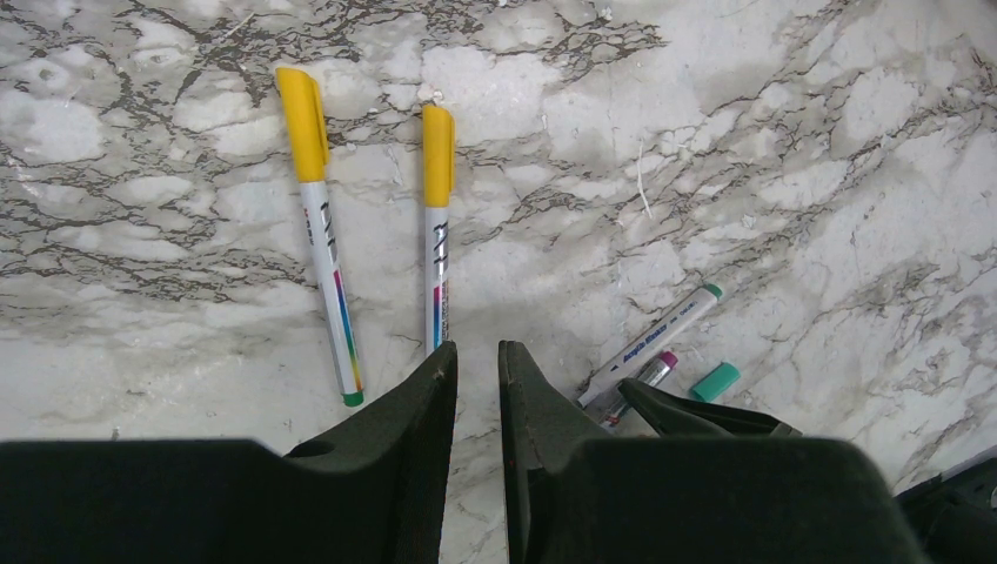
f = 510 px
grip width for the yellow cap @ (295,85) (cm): 1.5
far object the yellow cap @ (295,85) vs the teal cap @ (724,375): teal cap
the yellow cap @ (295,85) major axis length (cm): 4.1
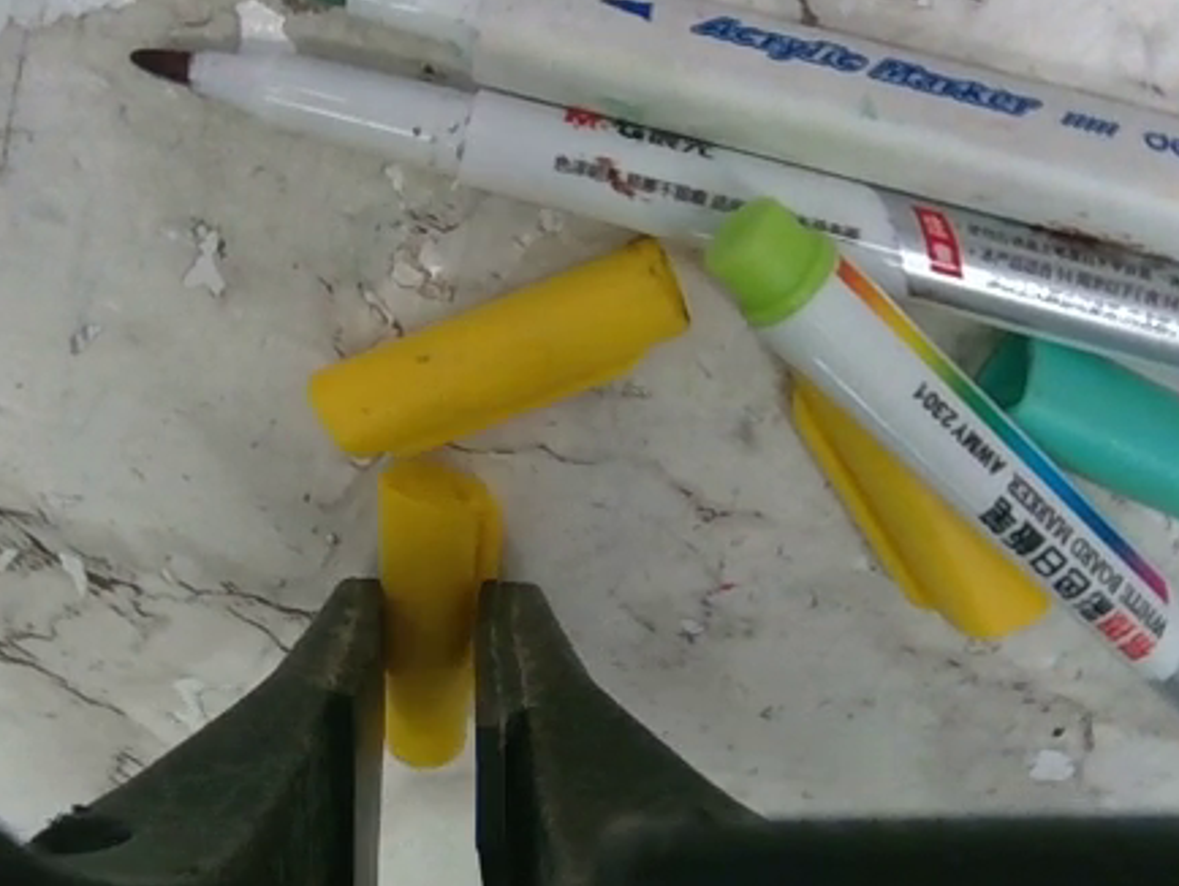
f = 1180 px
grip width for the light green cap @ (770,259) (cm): 1.0
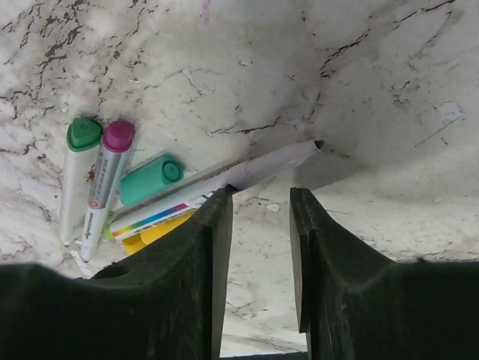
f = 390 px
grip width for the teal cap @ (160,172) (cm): 1.2
